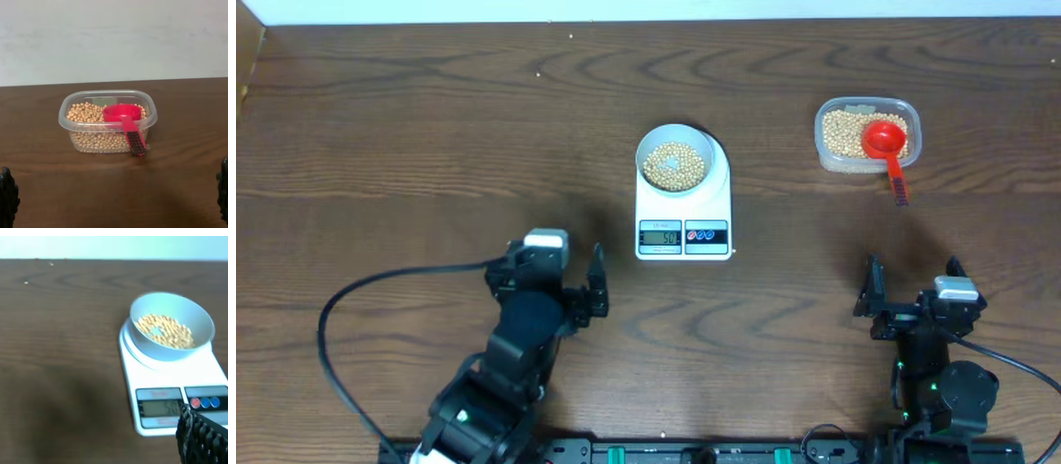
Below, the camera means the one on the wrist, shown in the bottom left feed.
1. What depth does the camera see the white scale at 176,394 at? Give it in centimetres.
30.8
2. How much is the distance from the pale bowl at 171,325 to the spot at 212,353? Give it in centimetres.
10.2
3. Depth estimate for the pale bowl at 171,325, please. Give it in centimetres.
35.8
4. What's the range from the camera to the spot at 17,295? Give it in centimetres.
41.7
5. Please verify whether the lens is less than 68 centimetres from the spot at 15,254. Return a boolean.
True
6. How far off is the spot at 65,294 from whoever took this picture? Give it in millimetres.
443
